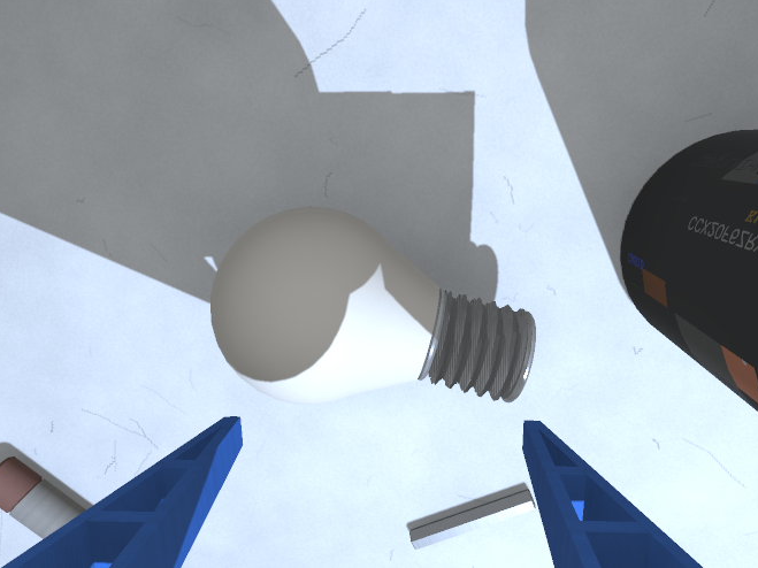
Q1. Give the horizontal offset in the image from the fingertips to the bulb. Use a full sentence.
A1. In the left-right direction, the bulb is displaced from the claw by 0.2 inches to the left.

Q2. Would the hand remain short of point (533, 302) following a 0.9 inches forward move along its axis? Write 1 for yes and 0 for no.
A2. 1

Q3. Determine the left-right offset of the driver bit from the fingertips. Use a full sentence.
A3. Taken left-right from the claw, the driver bit is located 1.1 inches to the right.

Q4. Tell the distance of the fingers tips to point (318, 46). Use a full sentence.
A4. Distance from the claw tips to point (318, 46) is estimated at 4.2 inches.

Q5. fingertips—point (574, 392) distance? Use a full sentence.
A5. The gap from the gripper tips to point (574, 392) is around 3.0 inches.

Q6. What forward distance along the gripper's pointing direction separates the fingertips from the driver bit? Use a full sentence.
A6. The forward offset of the driver bit from the gripper's fingertips along the gripper's pointing direction is 1.6 inches.

